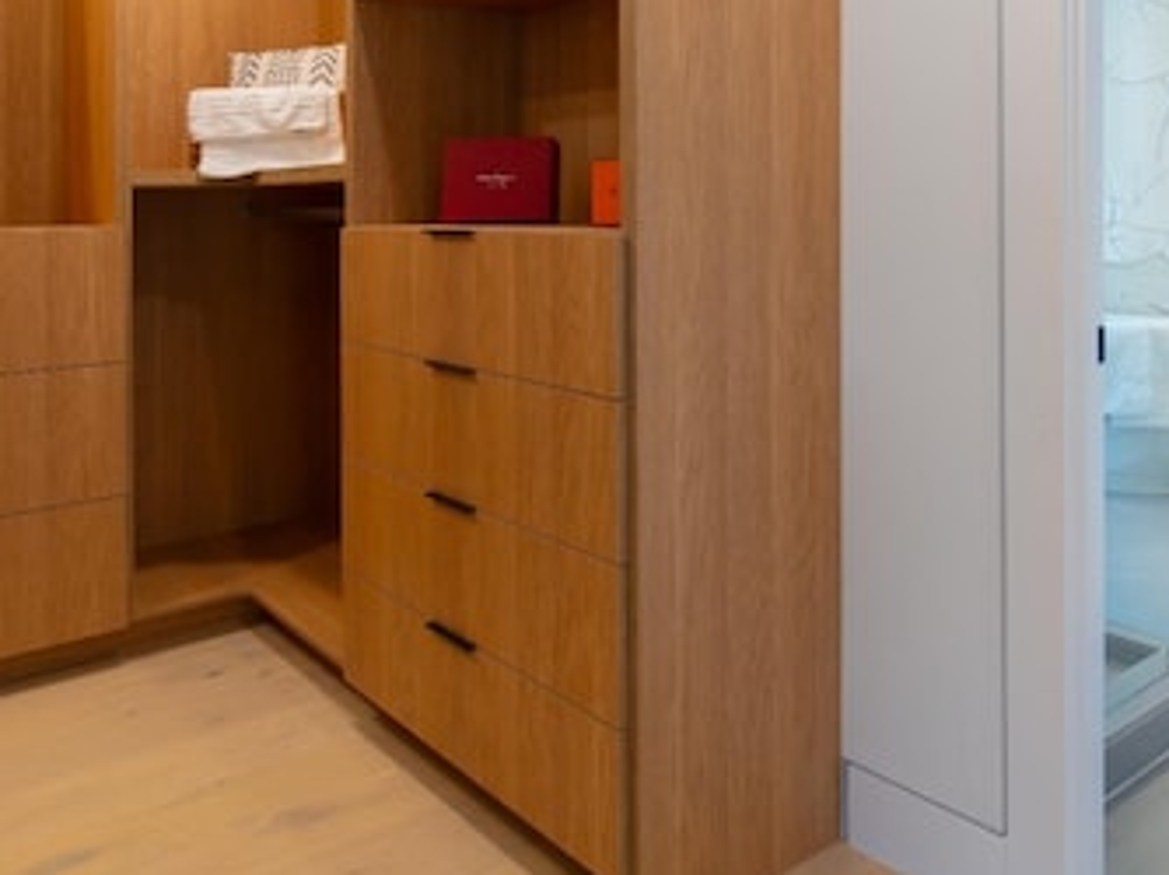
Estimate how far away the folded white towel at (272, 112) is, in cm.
266.8
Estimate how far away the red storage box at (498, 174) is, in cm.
210.2
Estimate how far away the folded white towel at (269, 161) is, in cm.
269.7
